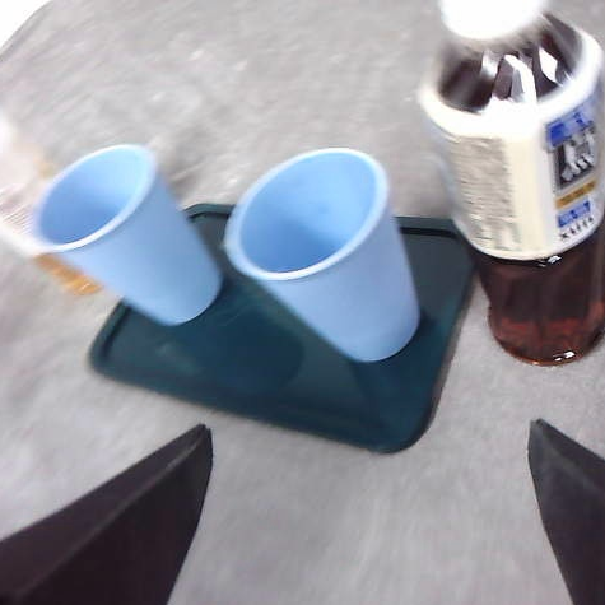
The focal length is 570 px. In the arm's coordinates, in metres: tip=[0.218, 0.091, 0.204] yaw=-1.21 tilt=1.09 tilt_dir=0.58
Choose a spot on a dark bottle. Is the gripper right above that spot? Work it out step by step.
Dark bottle: pixel (525, 178)
Where the gripper would land: below the picture
Offset right in the picture ~ 0.045 m
Offset up in the picture ~ 0.113 m
Picture right, in the arm's axes = (cos(yaw), sin(yaw)) = (cos(-1.21), sin(-1.21)) = (0.353, -0.936)
Picture up, in the arm's axes = (-sin(yaw), cos(yaw)) = (0.936, 0.353)
Move = offset right * picture right + offset up * picture up = 0.045 * (0.353, -0.936) + 0.113 * (0.936, 0.353) = (0.122, -0.002) m
Goal = tip + move = (0.218, 0.091) + (0.122, -0.002) = (0.340, 0.089) m
Length of the move = sqrt(0.122**2 + (-0.002)**2) = 0.122 m
Lined up (within 0.02 m)? 0.122 >= 0.02, so no
